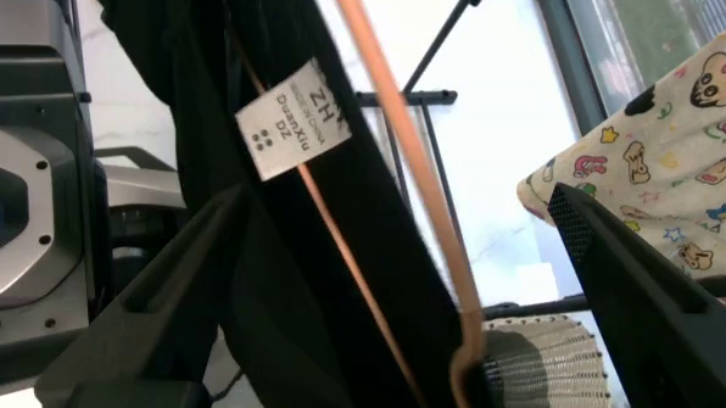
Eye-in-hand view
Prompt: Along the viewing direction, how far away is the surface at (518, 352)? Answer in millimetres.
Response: It's 889 millimetres away.

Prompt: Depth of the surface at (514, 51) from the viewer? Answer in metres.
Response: The depth is 1.52 metres.

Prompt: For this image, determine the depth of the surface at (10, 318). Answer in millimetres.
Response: It's about 295 millimetres away.

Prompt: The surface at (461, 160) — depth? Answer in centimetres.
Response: Roughly 131 centimetres.

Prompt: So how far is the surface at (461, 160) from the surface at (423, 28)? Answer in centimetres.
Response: The distance is about 52 centimetres.

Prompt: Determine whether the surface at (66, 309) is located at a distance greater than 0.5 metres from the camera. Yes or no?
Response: No

